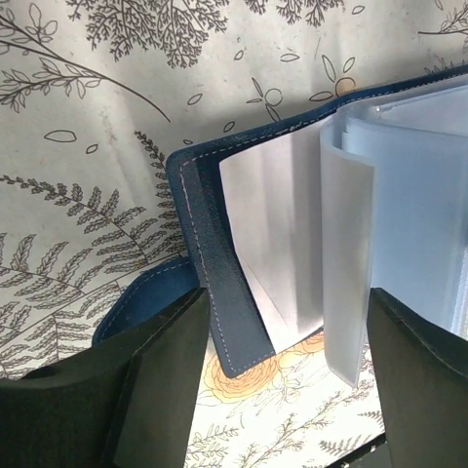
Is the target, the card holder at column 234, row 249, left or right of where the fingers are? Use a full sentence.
With the gripper as reference, the card holder at column 234, row 249 sits to the left.
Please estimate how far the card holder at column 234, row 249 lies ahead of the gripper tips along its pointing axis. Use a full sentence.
The forward offset of the card holder at column 234, row 249 from the gripper's fingertips along the gripper's pointing direction is 0.019 metres.
